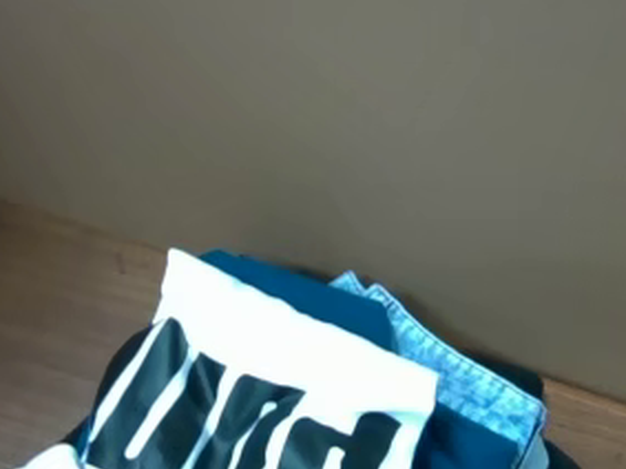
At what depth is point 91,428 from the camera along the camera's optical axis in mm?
382

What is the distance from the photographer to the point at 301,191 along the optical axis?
0.495 metres

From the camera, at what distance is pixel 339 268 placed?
53.8 centimetres

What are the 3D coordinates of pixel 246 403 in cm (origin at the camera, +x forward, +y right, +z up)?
(37.2, -3.4, -8.8)

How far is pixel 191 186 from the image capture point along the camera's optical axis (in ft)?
1.763

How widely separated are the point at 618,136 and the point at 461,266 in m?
0.150

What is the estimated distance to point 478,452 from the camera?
1.251 feet

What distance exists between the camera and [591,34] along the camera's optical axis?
1.110ft

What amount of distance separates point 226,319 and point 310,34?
164 millimetres

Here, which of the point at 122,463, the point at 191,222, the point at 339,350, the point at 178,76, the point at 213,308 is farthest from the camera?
the point at 191,222

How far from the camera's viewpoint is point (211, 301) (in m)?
0.414

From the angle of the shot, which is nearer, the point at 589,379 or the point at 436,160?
the point at 436,160

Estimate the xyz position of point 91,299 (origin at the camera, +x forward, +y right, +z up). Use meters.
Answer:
(0.580, -0.170, -0.052)

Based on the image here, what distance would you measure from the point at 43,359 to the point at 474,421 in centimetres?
32.2

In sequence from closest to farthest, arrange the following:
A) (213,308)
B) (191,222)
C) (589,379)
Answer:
(213,308) → (589,379) → (191,222)

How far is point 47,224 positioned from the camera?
634 millimetres

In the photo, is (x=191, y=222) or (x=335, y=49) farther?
(x=191, y=222)

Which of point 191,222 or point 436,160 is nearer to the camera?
point 436,160

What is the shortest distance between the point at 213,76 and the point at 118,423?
213 mm

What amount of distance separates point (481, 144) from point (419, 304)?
0.160m

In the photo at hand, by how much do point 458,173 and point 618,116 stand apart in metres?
0.101

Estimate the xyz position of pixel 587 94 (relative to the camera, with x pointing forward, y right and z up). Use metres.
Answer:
(0.360, 0.141, 0.072)

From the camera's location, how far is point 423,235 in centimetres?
47.8
